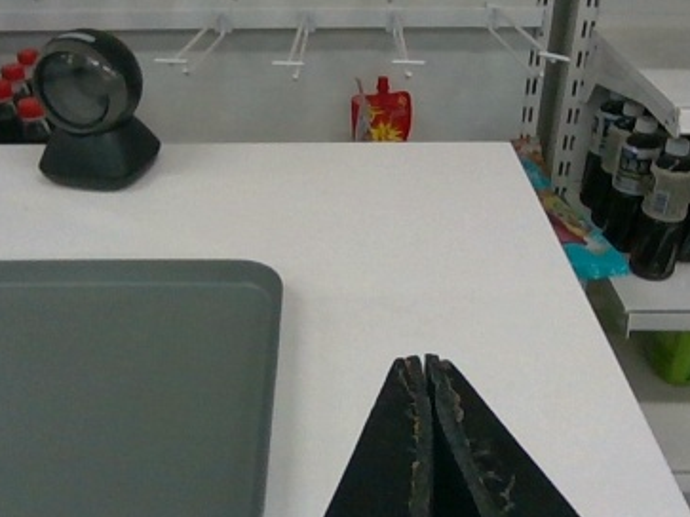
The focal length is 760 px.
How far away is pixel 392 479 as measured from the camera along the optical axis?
0.078 m

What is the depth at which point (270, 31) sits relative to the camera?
1.142 metres

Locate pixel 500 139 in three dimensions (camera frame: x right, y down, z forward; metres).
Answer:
(0.258, -0.197, 1.253)

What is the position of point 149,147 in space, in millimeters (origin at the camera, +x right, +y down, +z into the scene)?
(-181, -103, 702)

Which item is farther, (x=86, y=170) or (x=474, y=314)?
(x=86, y=170)

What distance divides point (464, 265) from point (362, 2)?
655 millimetres

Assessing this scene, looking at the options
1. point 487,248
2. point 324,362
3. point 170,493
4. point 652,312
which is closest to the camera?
point 170,493

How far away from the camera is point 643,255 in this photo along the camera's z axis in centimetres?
108.0

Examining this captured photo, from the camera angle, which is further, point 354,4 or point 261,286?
point 354,4

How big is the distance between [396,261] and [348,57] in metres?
0.653

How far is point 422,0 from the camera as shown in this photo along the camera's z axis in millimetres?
1117

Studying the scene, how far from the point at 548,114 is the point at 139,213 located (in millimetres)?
821

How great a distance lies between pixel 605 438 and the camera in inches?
17.61

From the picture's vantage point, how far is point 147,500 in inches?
15.72

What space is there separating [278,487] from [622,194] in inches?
33.46

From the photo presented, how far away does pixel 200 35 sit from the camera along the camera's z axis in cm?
113.5

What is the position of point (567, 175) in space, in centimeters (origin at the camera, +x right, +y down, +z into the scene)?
(37.6, -14.1, 128.5)

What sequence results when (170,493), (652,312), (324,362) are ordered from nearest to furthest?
(170,493)
(324,362)
(652,312)

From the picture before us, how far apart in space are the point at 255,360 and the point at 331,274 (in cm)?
11.3

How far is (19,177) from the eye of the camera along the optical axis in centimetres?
69.8

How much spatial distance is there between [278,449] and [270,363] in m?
0.063

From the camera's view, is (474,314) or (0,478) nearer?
(0,478)

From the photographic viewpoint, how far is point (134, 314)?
0.527 m
